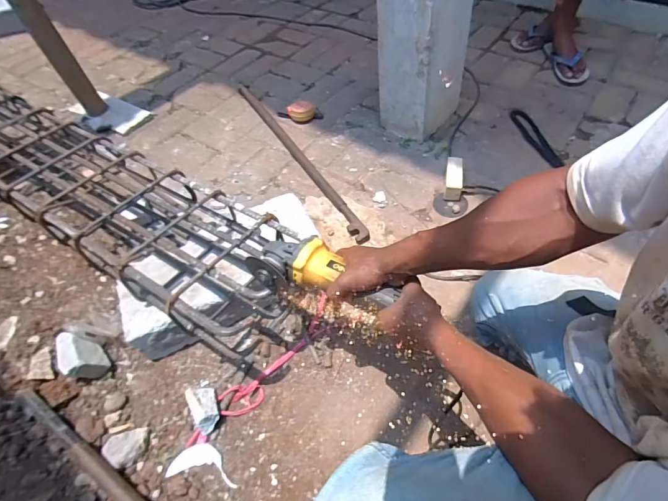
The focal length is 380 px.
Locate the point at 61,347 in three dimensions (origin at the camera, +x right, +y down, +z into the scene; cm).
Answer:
(-49.6, 17.9, 76.0)

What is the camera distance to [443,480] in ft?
0.888

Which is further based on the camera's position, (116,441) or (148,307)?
(148,307)

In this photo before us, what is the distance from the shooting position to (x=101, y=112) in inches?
57.38

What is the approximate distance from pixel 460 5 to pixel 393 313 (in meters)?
0.825

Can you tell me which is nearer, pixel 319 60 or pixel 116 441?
pixel 116 441

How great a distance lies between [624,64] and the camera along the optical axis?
1.319 m

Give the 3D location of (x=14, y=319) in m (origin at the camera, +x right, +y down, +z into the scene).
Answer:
(-0.660, 0.145, 0.871)

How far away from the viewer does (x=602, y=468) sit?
24.5 cm

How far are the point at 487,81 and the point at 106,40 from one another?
1.831 m

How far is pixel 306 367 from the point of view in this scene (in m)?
0.763

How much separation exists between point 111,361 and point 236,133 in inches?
31.88

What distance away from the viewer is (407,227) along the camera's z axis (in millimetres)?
961

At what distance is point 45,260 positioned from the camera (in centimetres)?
99.1

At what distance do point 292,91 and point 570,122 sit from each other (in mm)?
968

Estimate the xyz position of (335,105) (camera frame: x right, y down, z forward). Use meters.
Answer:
(0.013, -0.505, 1.340)

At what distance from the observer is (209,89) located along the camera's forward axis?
152.2 centimetres

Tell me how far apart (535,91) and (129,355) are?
1.431 meters

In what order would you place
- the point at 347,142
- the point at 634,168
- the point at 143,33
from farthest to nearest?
the point at 143,33, the point at 347,142, the point at 634,168

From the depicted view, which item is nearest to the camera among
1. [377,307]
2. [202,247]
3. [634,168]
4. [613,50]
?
[634,168]

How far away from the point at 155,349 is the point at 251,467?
299 millimetres

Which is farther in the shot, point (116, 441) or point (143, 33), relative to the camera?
point (143, 33)

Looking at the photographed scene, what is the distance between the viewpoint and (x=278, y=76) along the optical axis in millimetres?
1528
